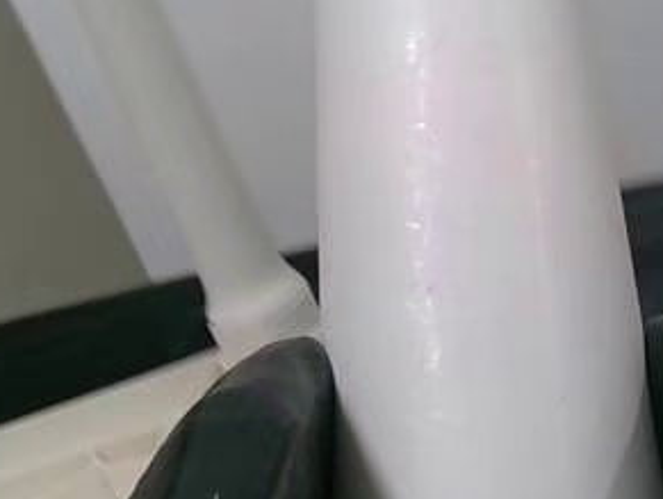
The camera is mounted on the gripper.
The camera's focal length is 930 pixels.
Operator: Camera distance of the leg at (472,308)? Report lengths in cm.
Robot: 8.1 centimetres
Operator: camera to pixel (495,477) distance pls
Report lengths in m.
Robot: 0.075 metres
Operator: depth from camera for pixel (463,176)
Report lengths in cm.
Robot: 8.6 centimetres
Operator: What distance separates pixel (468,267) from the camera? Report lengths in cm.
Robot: 8.3 centimetres
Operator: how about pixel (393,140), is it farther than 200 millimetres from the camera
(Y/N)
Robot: N
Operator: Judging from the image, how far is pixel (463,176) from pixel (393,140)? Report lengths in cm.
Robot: 0.9 centimetres
